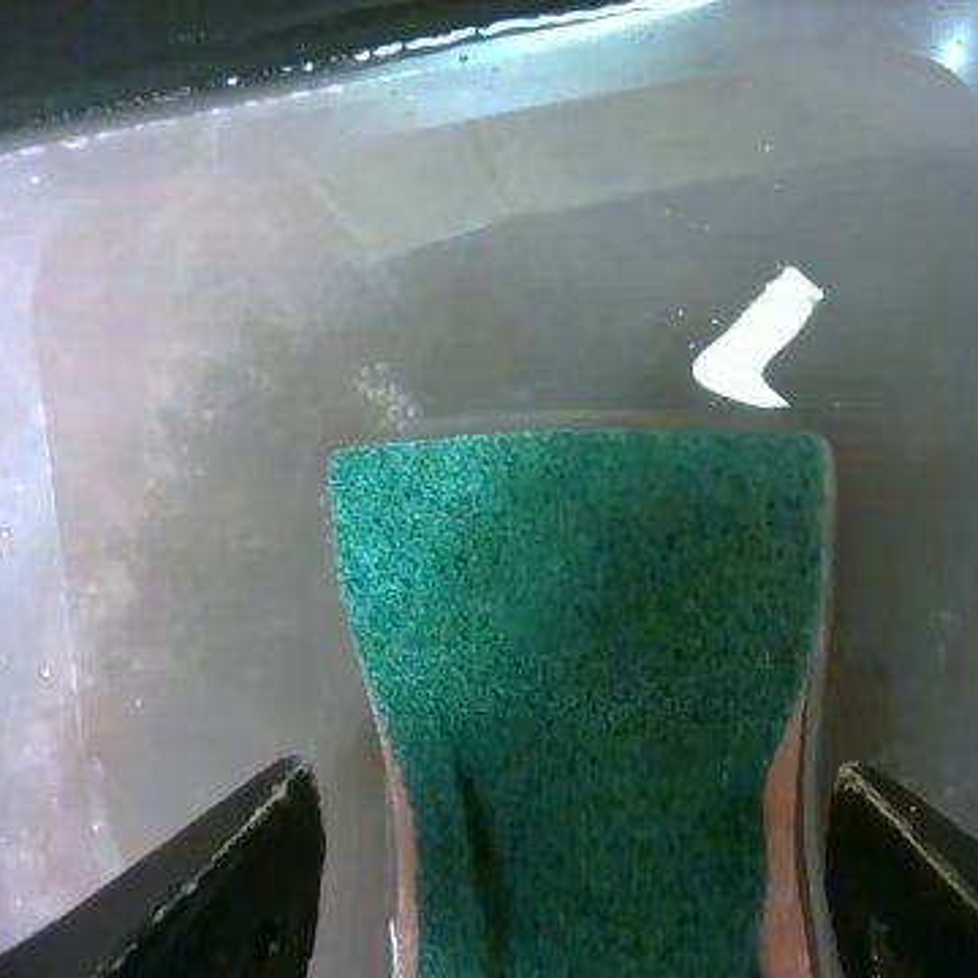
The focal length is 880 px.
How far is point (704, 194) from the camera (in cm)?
12.1
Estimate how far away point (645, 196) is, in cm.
12.1
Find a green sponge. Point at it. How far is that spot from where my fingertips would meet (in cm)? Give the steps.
Where the fingertips would meet: at (568, 809), depth ≈ 9.5 cm
Green sponge: at (582, 569), depth ≈ 9.3 cm
Ahead = object depth − fingertip depth = 9.3 − 9.5 = -0.2 cm
Right of the fingertips ≈ 0.1 cm
Down from the fingertips ≈ -2.6 cm
Total distance = √(ahead² + right² + down²) = √((-0.2)² + 0.1² + (-2.6)²) = 2.6 cm
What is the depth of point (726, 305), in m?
0.120
